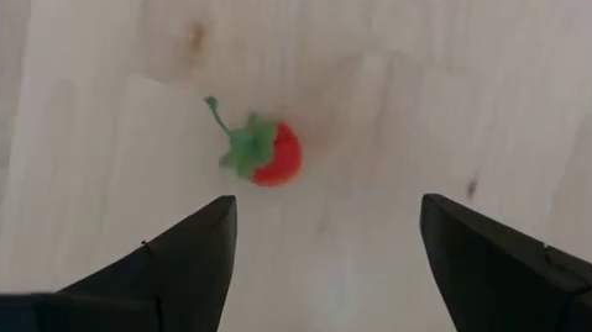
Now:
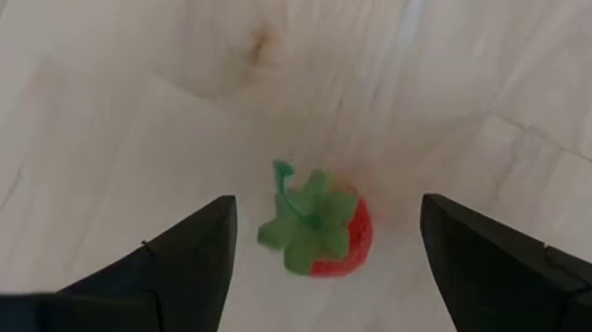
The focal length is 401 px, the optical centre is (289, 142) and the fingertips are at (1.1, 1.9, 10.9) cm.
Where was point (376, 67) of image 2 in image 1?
[279, 35]
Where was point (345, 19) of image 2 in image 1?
[250, 7]
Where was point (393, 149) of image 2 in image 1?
[304, 91]
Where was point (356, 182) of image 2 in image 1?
[283, 120]
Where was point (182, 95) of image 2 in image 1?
[152, 83]
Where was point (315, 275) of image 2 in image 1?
[262, 183]
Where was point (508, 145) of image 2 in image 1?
[383, 69]
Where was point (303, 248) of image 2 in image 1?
[248, 163]
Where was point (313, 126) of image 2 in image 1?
[244, 89]
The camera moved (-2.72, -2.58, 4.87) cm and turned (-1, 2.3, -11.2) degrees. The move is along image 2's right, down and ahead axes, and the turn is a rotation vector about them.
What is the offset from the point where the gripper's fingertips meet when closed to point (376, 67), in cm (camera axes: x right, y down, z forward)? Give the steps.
Match in image 1: (279, 35)
Lens distortion: small
Without the rotation = (279, 35) rotated by (1, -2.3, 11.2) degrees = (285, 26)
Disparity in x = 285 − 376 = -91 px
Pixels from centre = 285 − 289 = -4 px
Depth = (focal length × move right − pixels from centre × move ahead) / disparity = (401 × (-2.72) − (-4) × 4.87) / (-91) = (-1090.72 − (-19.48)) / (-91) = -1071.24 / (-91) = 11.8 cm
Right of the camera = (x − centre x) × depth / focal length = (376 − 289) × 11.8 / 401 = 2.6 cm
Down from the camera = (y − centre y) × depth / focal length = (67 − 142) × 11.8 / 401 = -2.2 cm
Offset = (right, down, depth) − fingertips = (2.6, -2.2, 11.8) − (1.1, 1.9, 10.9) = (1.5, -4.1, 0.9) cm
Between the fingers? no
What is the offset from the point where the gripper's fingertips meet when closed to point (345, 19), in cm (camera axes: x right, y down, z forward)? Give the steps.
Match in image 1: (250, 7)
Lens distortion: small
Without the rotation = (250, 7) rotated by (1, -2.3, 11.2) degrees = (261, -8)
Disparity in x = 261 − 345 = -84 px
Pixels from centre = 261 − 289 = -28 px
Depth = (focal length × move right − pixels from centre × move ahead) / disparity = (401 × (-2.72) − (-28) × 4.87) / (-84) = (-1090.72 − (-136.36)) / (-84) = -954.36 / (-84) = 11.4 cm
Right of the camera = (x − centre x) × depth / focal length = (345 − 289) × 11.4 / 401 = 1.6 cm
Down from the camera = (y − centre y) × depth / focal length = (19 − 142) × 11.4 / 401 = -3.5 cm
Offset = (right, down, depth) − fingertips = (1.6, -3.5, 11.4) − (1.1, 1.9, 10.9) = (0.5, -5.4, 0.5) cm
Between the fingers? no
